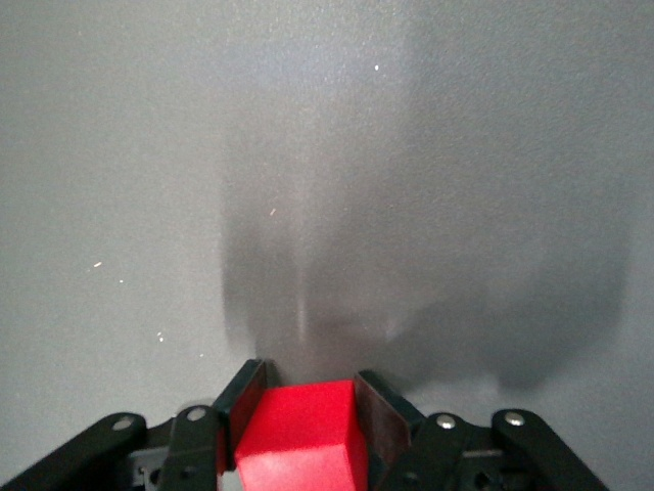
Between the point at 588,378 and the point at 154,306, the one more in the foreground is the point at 588,378.
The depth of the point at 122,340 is 0.170 m.
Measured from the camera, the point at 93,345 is 0.173 m away.
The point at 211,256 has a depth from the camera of 0.155 m.
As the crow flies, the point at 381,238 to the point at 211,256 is 0.067 m.
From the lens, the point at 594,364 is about 0.137 m away.
